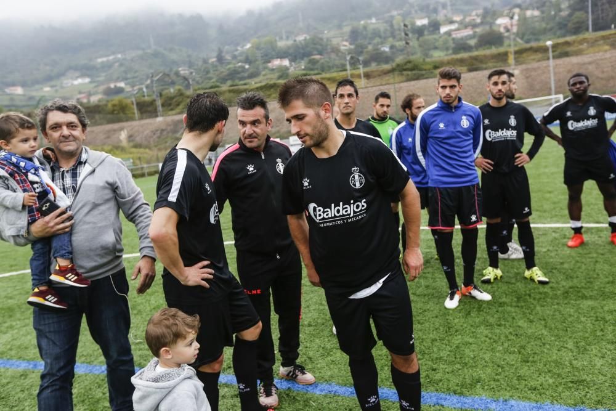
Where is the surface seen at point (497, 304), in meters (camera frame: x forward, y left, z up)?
(4.94, -1.98, -1.03)

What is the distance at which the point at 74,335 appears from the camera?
10.1ft

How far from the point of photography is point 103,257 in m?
3.11

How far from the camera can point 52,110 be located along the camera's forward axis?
303cm

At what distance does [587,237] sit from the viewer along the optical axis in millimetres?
6676

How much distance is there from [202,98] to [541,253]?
522 centimetres

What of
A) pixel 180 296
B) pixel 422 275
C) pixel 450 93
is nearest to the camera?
pixel 180 296

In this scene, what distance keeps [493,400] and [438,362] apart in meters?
0.66

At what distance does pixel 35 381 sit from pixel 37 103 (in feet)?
68.9

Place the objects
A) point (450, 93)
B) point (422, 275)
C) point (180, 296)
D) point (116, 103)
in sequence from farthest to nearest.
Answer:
point (116, 103) > point (422, 275) > point (450, 93) > point (180, 296)

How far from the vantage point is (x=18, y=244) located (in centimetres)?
305

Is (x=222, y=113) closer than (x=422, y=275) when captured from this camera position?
Yes

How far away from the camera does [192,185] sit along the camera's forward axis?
8.85 feet

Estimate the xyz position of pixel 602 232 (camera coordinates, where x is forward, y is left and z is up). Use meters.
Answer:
(6.80, -4.24, -0.39)

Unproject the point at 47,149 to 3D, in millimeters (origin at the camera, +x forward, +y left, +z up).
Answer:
(3119, 1720, 370)

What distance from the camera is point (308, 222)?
2.95 m

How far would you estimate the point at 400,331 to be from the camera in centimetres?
282

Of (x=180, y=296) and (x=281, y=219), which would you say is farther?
(x=281, y=219)

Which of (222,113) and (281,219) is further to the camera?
(281,219)

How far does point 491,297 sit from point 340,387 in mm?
2264

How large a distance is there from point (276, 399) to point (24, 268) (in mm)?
7156

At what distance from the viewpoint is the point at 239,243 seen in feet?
12.0

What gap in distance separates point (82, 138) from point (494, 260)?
457 centimetres
